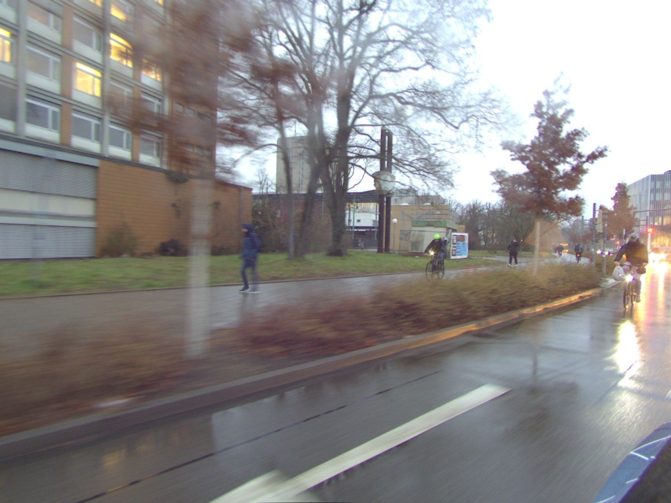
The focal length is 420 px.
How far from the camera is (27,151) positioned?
654 inches

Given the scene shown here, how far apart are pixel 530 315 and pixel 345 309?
6055 millimetres

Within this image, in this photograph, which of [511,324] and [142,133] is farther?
[511,324]

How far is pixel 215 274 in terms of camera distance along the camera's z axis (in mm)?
12595

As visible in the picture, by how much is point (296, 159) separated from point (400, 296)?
869 centimetres

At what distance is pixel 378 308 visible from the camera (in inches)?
316

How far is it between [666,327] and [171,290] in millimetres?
10361

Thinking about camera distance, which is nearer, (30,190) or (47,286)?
(47,286)

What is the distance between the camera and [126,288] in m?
9.80

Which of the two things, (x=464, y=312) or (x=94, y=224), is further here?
(x=94, y=224)

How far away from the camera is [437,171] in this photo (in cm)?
2120

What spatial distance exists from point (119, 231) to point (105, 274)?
10515 mm

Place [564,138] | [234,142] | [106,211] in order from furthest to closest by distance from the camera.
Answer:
[106,211] → [564,138] → [234,142]

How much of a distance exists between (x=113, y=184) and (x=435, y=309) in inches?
744

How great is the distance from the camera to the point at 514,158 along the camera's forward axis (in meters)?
13.9

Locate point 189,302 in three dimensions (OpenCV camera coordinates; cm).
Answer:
(-308, 104, 858)

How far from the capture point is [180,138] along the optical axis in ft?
14.9

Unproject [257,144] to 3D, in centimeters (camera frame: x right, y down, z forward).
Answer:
(-92, -121, 483)

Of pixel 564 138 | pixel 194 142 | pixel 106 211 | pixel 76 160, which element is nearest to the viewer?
pixel 194 142

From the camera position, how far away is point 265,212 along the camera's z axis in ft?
109

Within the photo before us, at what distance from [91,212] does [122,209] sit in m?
1.59

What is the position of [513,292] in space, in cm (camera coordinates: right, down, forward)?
(426, 95, 1032)

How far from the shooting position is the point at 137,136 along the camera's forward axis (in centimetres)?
452
